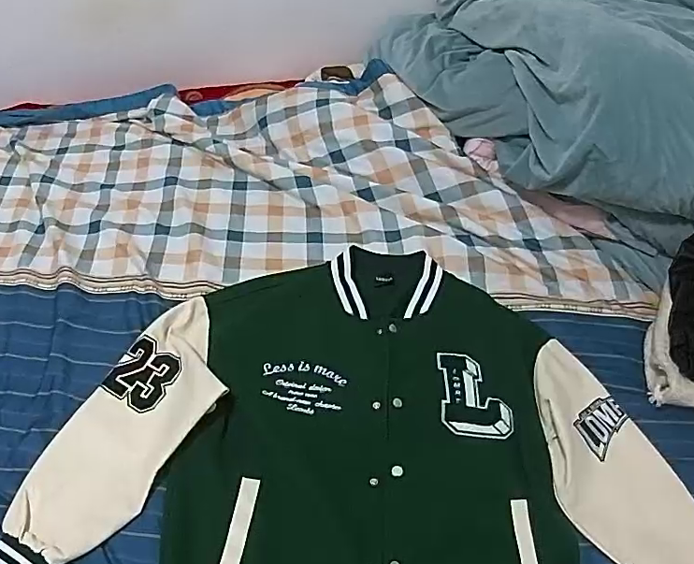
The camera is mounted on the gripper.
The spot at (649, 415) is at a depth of 776 mm.
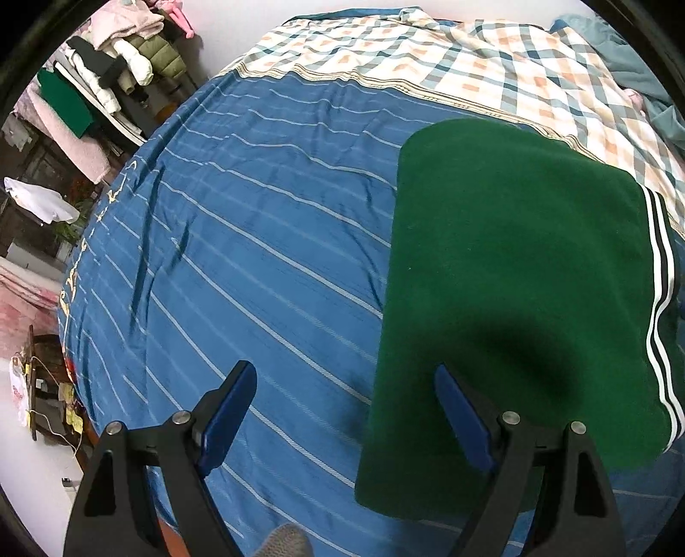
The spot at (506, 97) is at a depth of 282 mm.
